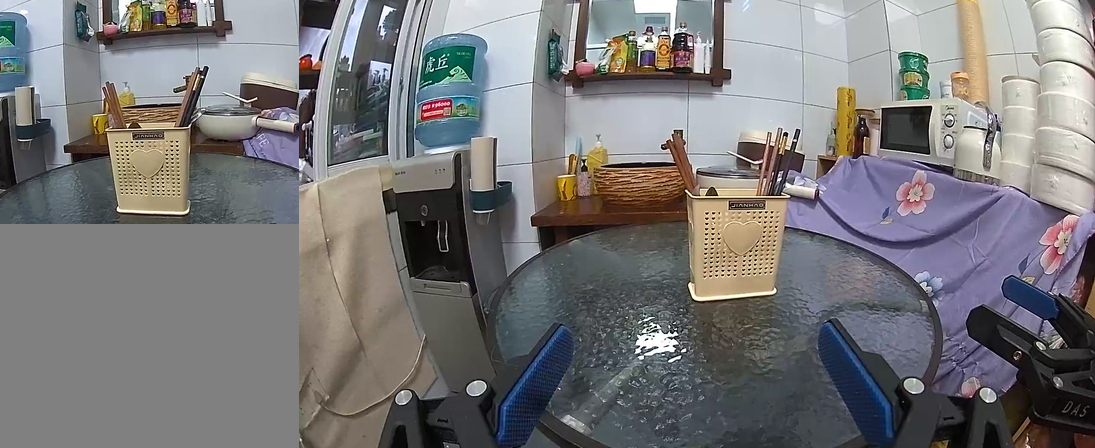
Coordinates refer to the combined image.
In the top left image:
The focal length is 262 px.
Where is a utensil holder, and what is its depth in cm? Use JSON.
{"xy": [152, 169], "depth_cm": 44.0}
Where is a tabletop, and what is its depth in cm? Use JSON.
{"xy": [261, 215], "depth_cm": 42.4}
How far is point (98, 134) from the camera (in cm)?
140.9
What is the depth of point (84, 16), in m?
1.22
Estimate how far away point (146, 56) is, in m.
1.45
